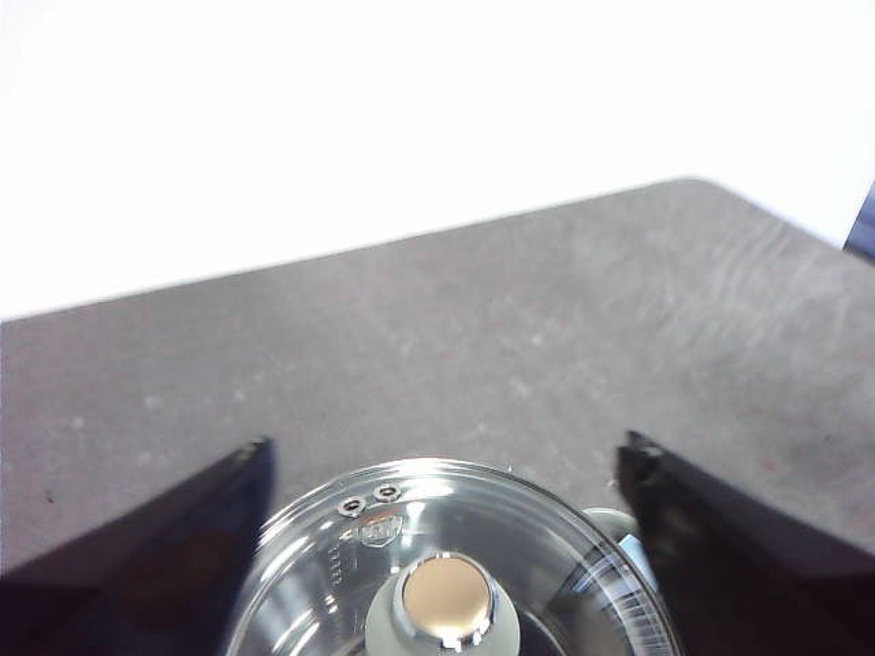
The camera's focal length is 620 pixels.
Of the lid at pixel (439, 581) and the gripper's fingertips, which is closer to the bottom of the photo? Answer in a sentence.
The lid at pixel (439, 581) is nearer the bottom of the photo than the gripper's fingertips.

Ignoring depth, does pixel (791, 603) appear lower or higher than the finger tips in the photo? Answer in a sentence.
Pixel (791, 603) is lower in the photo.

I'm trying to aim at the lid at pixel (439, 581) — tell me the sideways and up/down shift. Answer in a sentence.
The planar move that aligns the end effector with the lid at pixel (439, 581) is 0.4cm left and 13.0cm down.

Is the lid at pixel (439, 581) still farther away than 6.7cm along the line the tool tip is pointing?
yes

